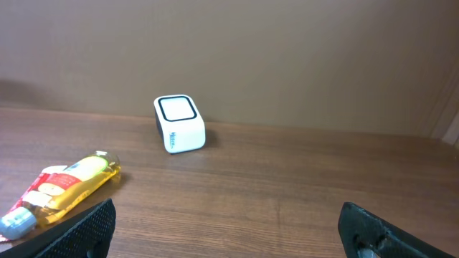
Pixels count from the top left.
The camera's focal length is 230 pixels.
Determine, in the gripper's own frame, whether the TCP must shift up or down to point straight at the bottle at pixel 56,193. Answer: down
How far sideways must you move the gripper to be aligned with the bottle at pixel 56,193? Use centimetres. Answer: left 22.8 centimetres
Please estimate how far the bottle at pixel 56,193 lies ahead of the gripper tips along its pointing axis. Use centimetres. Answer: 16.8 centimetres
